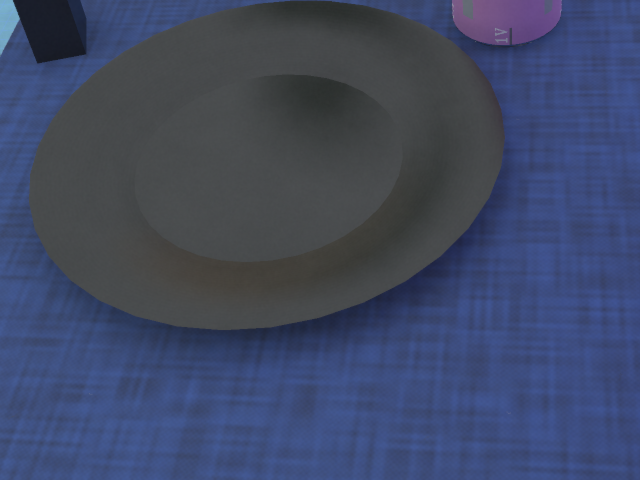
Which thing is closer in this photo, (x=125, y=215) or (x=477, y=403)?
(x=477, y=403)

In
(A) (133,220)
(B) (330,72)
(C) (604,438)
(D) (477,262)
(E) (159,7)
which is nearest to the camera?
(C) (604,438)

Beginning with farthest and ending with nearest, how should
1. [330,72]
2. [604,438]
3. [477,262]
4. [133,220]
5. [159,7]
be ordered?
[159,7] → [330,72] → [133,220] → [477,262] → [604,438]

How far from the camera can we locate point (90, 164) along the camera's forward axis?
2.075 feet

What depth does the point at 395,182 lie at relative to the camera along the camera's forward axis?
602 mm

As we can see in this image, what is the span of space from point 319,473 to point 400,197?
6.52 inches

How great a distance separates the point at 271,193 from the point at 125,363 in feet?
0.414

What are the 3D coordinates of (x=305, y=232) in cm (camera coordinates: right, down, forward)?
(-0.8, -0.4, 58.5)

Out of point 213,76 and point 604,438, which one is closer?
point 604,438

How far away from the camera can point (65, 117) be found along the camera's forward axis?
2.147 feet

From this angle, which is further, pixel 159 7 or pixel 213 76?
pixel 159 7

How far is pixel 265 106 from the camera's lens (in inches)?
25.96

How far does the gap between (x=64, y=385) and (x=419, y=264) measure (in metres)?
0.181

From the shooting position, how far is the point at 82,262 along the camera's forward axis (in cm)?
57.4

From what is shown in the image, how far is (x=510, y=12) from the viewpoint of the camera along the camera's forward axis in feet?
2.137

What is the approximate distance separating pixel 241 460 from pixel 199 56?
0.936 ft

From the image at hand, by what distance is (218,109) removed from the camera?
0.663 metres

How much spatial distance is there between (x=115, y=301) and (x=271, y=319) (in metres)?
0.080

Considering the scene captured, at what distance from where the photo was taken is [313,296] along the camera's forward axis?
54.1cm

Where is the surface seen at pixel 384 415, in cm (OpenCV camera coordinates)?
(2.9, 7.9, 50.7)

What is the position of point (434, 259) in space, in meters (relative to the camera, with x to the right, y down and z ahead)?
(0.055, 0.009, 0.542)

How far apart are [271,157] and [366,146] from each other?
54 millimetres

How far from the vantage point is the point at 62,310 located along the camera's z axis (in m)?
0.575
